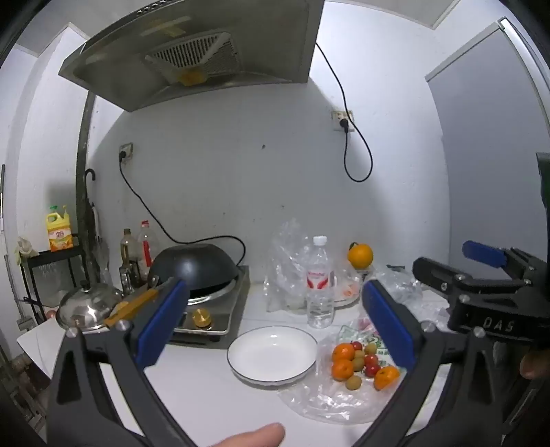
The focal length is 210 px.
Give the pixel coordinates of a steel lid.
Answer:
[89, 303]

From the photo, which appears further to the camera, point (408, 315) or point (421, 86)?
point (421, 86)

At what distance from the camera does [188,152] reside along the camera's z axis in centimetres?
78.9

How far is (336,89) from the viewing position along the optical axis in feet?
2.458

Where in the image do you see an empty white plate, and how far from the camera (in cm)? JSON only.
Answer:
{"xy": [272, 354], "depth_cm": 36.6}

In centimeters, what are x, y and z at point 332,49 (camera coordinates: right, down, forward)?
(28.6, -83.3, 72.9)

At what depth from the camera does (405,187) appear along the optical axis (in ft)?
2.530

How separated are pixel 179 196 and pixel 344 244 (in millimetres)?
697

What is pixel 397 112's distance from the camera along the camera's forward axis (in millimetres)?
745

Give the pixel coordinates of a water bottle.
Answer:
(320,282)

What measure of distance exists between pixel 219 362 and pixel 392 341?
39.5cm

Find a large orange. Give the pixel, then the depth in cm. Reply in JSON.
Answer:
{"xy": [360, 255], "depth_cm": 68.2}

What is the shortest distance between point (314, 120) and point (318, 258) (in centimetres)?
57.7

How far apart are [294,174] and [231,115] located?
35.7 centimetres

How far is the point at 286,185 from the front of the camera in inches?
31.04

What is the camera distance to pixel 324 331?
0.444m

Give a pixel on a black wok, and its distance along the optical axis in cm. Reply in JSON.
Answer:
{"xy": [194, 268], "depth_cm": 54.2}

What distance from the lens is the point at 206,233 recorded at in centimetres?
81.1

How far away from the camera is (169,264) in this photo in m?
0.535

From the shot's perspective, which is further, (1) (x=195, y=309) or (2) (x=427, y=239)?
(2) (x=427, y=239)

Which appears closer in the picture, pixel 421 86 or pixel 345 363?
pixel 345 363

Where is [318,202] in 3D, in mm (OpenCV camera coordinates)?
(174, -74, 789)
